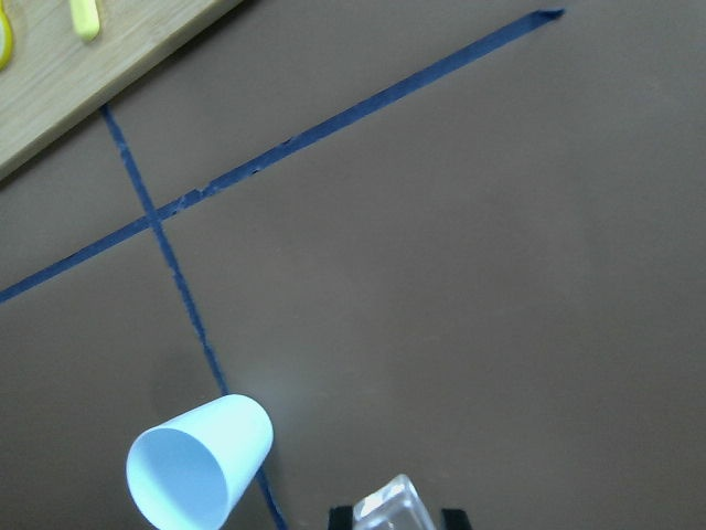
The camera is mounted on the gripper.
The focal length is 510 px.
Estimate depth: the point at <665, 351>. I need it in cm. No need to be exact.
30 centimetres.
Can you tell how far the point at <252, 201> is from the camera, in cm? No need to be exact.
37 centimetres.
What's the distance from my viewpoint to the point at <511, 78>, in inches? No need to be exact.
12 inches.
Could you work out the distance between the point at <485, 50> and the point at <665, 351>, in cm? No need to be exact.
21 centimetres.
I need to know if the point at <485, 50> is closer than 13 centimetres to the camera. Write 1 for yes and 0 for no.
0
